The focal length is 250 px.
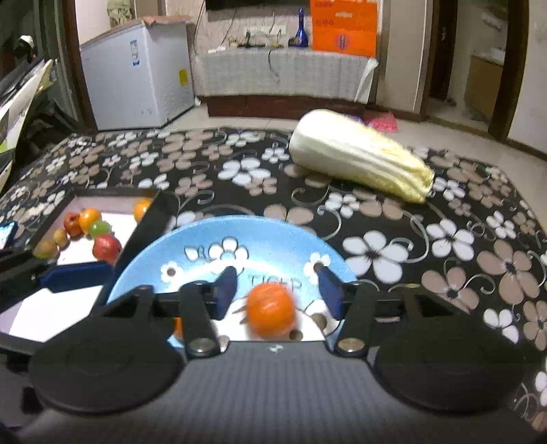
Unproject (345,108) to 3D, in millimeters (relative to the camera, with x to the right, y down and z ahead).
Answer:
(456, -683, 1568)

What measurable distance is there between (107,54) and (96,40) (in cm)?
19.9

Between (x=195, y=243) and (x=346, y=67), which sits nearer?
(x=195, y=243)

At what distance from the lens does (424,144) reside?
1.512 m

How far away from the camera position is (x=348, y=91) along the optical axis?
148.3cm

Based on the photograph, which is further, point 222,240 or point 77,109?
point 77,109

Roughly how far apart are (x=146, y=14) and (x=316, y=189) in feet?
8.300

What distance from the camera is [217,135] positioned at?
1.583 ft

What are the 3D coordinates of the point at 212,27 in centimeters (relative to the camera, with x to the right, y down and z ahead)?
(-55.8, -155.3, 170.1)

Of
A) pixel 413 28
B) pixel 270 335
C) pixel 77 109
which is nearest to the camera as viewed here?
pixel 270 335

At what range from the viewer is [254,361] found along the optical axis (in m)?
0.050

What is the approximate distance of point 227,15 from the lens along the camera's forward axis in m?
1.611

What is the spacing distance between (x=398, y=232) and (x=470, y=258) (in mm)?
100

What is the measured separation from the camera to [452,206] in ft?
0.995

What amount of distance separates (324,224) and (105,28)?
2.728 m

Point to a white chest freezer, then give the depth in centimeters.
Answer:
[136,68], 141.9 centimeters

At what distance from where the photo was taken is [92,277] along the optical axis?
140 millimetres

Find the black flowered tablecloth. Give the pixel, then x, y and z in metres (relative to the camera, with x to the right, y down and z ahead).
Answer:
(393, 252), at (0.123, 0.045, 0.248)

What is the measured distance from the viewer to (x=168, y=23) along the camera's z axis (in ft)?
4.465
